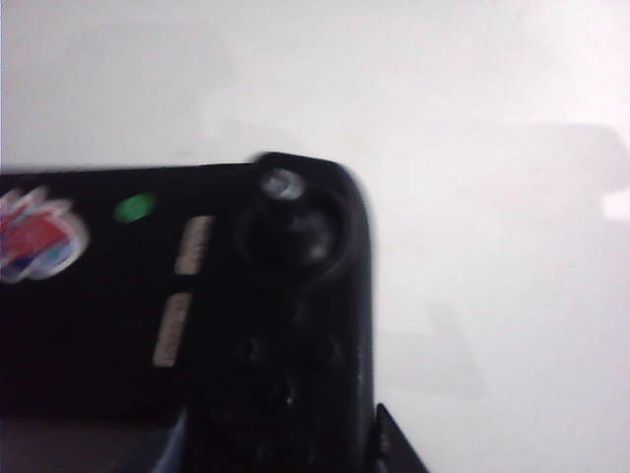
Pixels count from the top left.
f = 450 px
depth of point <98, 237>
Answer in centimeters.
Point <98, 237> sits about 13.9 cm away.

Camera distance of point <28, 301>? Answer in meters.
That's 0.135 m.

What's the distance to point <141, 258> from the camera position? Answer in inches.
Estimated at 5.3 in.

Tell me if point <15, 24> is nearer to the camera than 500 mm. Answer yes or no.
Yes.

